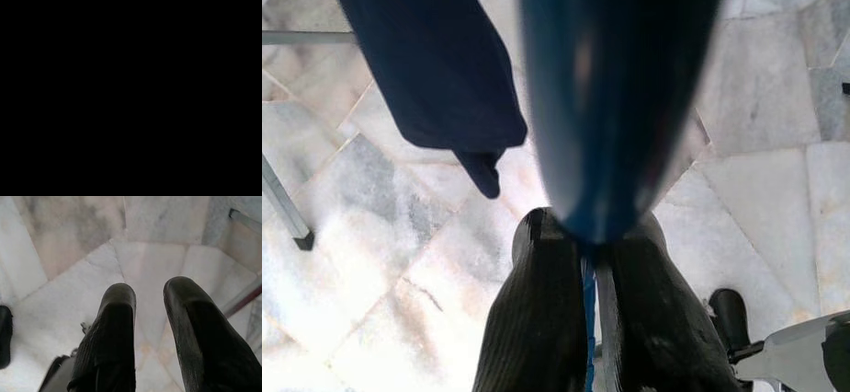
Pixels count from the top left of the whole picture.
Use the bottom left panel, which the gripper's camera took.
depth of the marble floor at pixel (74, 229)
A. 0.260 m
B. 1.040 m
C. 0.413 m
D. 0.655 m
D
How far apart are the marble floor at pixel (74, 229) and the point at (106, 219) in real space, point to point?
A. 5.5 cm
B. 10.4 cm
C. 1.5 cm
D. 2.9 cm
B
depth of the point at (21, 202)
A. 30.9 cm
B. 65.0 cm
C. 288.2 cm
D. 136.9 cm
B
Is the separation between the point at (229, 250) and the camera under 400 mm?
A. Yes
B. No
B
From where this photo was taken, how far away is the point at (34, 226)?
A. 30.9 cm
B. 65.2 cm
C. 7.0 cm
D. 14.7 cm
B
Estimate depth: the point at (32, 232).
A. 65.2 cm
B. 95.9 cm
A
